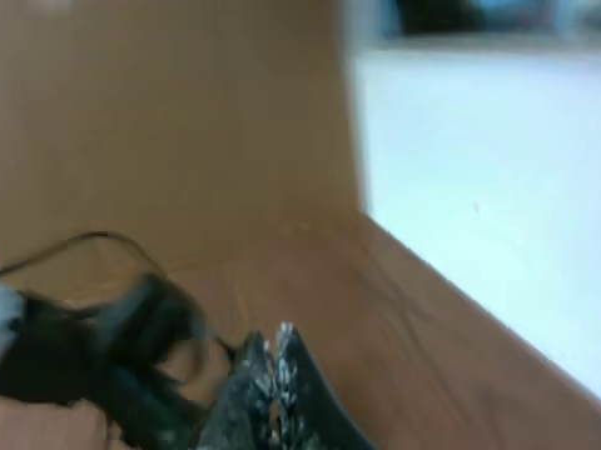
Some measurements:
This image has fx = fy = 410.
Of the surface at (408, 258) and the surface at (6, 313), the one farther from the camera is the surface at (408, 258).
When the surface at (188, 81) and the surface at (154, 318) are compared by distance to the camera, the closer is the surface at (154, 318).
In this photo, of the surface at (160, 273) and the surface at (453, 174), the more distant one is the surface at (160, 273).
The camera sees the surface at (554, 195) at a depth of 45.1 cm.
The surface at (154, 318) and the surface at (554, 195) are 42.1 cm apart.
The distance separating the surface at (6, 313) and the surface at (188, 81) is roughly 55.7 cm.
